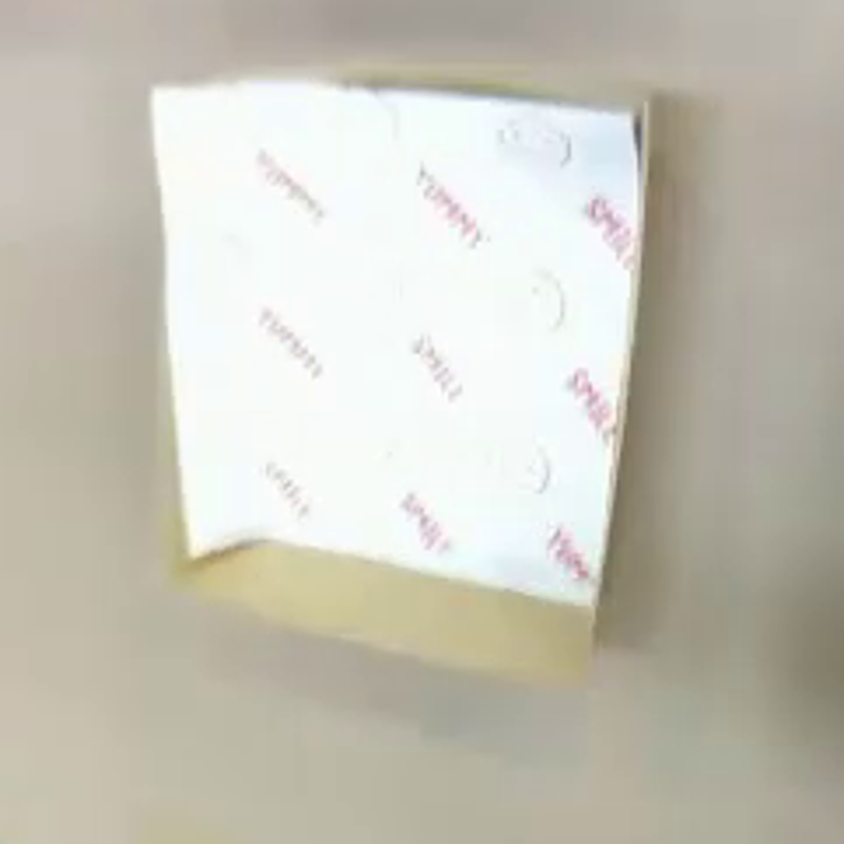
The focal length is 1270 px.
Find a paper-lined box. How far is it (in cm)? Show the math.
Pixel: (404, 264)
Opposite edges: (369, 641), (401, 88)
Size in pixels = √((401 − 369)² + (641 − 88)²) = 554 px
Real size ≈ 14.7 cm
Distance = focal length × real size / size in pixels = 1270 × 14.7 / 554 = 33.7 cm
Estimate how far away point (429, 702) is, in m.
0.361
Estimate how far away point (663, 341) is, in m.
0.306
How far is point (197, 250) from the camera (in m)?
0.317
